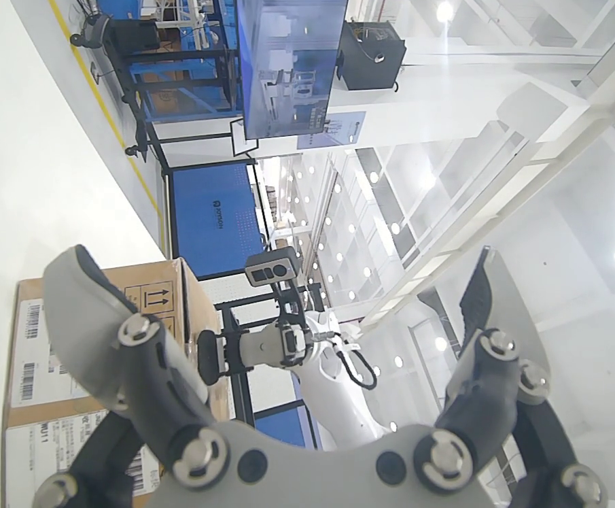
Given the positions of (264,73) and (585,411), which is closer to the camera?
(264,73)

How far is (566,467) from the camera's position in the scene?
64 mm

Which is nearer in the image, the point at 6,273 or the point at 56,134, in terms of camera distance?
the point at 6,273

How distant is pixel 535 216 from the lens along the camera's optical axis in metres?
5.180

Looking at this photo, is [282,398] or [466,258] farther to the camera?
[466,258]

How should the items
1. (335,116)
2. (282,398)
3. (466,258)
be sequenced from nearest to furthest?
(282,398) → (335,116) → (466,258)

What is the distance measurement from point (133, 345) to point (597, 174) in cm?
630.9

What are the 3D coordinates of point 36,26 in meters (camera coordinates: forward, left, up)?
(1.583, 1.418, 1.180)

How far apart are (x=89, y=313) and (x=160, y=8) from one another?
3.688 metres

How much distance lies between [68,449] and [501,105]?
551.1cm

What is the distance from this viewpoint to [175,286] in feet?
1.099

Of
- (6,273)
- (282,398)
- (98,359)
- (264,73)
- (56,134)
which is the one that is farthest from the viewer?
(282,398)

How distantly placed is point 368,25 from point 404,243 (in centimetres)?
371.9

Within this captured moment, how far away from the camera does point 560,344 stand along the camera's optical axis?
487.3cm

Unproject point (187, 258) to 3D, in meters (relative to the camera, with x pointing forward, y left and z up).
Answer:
(3.629, 1.316, -0.051)

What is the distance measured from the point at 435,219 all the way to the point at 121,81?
5.027m

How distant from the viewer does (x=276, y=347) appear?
1.222ft

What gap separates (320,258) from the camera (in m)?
6.493

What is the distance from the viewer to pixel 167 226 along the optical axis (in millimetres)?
3806

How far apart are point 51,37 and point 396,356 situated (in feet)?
20.961

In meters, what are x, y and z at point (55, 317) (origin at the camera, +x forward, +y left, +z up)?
(0.084, 0.064, -0.016)

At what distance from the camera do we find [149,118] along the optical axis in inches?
127.01

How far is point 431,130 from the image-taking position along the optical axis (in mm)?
4431
